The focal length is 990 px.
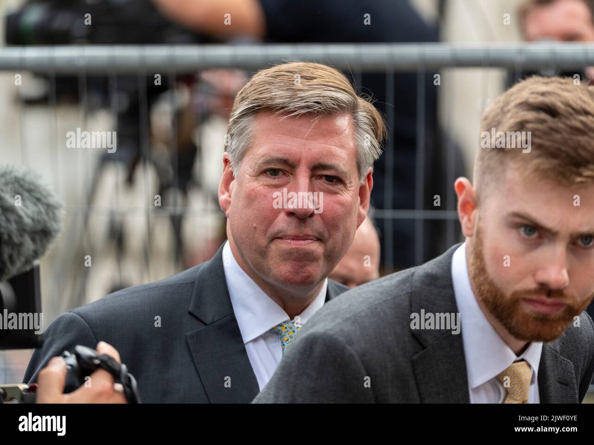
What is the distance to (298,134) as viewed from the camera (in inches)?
95.6

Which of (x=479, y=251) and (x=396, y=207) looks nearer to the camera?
(x=479, y=251)

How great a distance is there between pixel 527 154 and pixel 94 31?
297 cm

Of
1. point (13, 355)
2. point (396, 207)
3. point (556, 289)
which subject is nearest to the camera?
point (556, 289)

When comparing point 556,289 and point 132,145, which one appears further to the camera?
point 132,145

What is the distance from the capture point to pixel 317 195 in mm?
2416

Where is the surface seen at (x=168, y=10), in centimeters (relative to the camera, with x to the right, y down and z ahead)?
(-56, -92, 430)

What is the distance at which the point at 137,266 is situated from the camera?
4.50m

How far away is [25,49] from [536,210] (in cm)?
268

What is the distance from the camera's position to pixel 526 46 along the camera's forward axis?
4.02 metres

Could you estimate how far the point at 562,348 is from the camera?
7.72 feet

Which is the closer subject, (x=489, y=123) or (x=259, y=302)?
(x=489, y=123)

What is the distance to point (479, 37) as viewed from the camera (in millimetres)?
5499

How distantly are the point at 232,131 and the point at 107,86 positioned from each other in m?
1.81

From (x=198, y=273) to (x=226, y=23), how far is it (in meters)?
1.72

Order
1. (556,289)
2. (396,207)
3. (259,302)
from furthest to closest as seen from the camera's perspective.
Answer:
1. (396,207)
2. (259,302)
3. (556,289)

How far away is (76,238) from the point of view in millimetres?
4478

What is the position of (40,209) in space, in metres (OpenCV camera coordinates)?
(-0.56, -0.03, 2.17)

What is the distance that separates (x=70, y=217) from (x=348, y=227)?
7.41 ft

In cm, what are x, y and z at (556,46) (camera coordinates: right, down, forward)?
(104, -71, 397)

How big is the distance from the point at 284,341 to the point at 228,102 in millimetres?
1964

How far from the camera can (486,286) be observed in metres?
2.11

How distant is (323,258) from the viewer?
2.42 m
